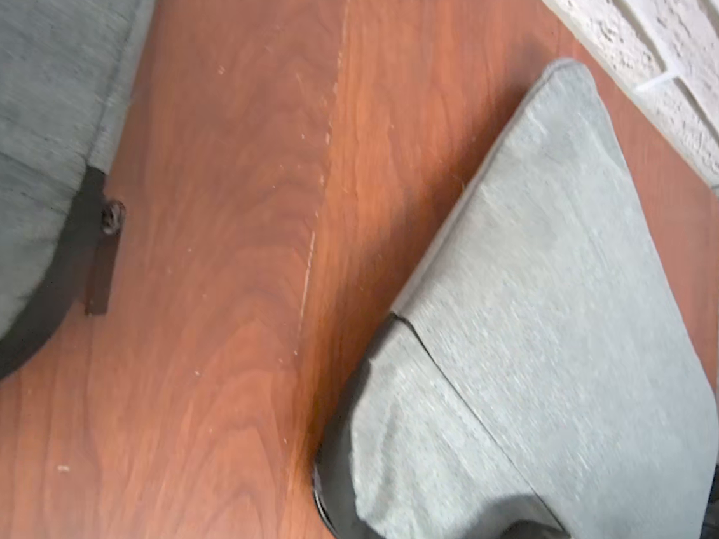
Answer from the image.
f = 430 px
- I want to know how far the spot at [327, 509] is from the camera.
- roughly 164 mm
- Which of these is closer to the viewer: the spot at [482, 462] or the spot at [110, 103]?
- the spot at [110, 103]
- What is the true 3D distance from the spot at [671, 346] to the spot at [110, 103]?
- roughly 402 mm
- Is it the spot at [297, 210] or the spot at [587, 144] that's closer to the camera?
- the spot at [297, 210]
- Could you estimate how far the spot at [671, 346] is from the camera?
- roughly 338 mm
- 100 mm: is the spot at [300, 382] farther than that from the camera?
- yes
